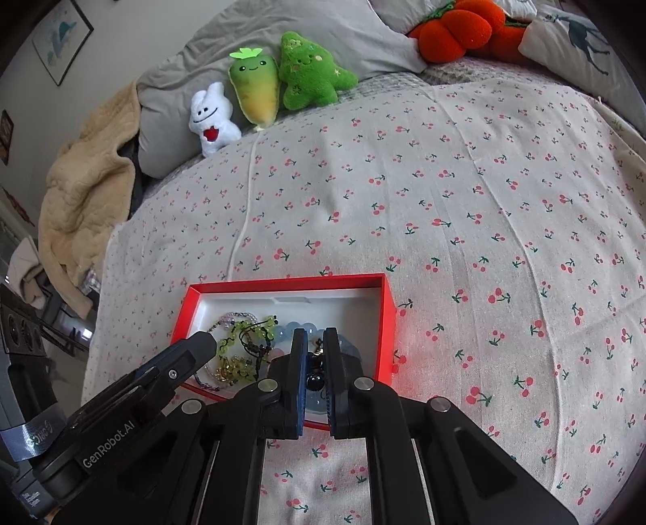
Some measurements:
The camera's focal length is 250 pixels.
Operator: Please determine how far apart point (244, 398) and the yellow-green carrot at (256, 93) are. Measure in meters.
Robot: ~0.571 meters
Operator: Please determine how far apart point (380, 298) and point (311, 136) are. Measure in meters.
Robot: ~0.271 meters
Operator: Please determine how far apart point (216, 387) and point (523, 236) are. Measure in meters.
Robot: ~0.283 meters
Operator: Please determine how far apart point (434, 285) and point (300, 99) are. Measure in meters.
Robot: ~0.477 meters
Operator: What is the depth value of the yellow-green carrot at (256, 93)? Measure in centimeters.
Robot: 42.8 centimeters, roughly.
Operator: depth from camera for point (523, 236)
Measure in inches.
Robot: Around 6.2 inches.
